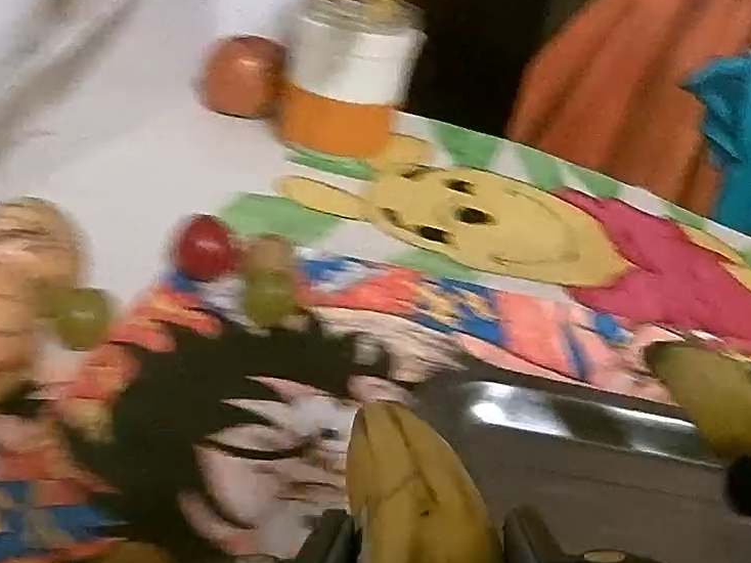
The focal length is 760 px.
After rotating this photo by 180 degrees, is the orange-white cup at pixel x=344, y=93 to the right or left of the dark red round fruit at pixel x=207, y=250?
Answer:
left
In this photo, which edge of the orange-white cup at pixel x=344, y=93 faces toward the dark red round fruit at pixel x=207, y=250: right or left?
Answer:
left
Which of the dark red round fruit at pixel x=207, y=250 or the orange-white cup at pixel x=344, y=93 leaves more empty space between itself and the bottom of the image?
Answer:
the orange-white cup
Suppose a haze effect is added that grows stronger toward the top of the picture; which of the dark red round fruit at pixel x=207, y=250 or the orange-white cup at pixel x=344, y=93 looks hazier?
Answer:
the orange-white cup
